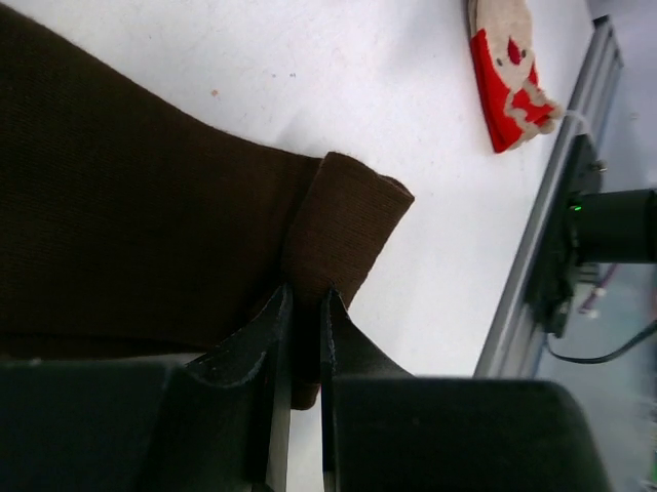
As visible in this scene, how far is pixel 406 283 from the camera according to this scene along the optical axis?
222mm

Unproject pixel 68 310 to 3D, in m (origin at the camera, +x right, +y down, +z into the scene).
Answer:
(-0.076, 0.018, 0.116)

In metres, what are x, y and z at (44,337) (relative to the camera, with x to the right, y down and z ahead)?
(-0.081, 0.026, 0.114)

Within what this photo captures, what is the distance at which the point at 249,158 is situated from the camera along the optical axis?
15.3 cm

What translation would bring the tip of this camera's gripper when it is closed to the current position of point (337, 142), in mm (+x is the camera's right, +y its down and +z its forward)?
(11, -67, 39)

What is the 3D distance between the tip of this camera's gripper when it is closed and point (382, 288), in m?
0.069

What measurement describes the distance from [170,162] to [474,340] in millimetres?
223

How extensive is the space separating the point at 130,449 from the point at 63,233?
0.107 metres

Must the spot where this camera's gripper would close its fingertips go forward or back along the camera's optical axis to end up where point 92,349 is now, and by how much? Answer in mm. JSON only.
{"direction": "back", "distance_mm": 27}

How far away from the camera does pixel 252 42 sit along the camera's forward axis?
15.9cm

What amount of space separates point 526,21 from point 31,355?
1.170 ft

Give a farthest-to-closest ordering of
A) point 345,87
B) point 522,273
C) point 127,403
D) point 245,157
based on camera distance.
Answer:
1. point 522,273
2. point 345,87
3. point 245,157
4. point 127,403

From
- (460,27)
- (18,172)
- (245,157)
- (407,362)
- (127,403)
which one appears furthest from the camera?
(460,27)

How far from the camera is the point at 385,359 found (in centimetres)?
8.2

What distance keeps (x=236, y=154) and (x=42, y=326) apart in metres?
0.083

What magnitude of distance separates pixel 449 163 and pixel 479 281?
8.4 centimetres

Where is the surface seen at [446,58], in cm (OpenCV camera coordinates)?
(7.4, -11.9, 24.9)

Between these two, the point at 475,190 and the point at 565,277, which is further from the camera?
the point at 565,277

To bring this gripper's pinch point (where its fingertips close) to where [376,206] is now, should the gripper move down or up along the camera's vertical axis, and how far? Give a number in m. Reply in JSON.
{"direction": "up", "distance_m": 0.033}

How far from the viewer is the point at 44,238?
112 millimetres

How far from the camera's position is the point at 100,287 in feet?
0.400

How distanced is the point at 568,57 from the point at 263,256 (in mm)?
399

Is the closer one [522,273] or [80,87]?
[80,87]

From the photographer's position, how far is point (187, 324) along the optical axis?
141mm

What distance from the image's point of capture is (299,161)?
16.7cm

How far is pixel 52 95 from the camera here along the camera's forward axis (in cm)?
11.2

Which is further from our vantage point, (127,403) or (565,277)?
(565,277)
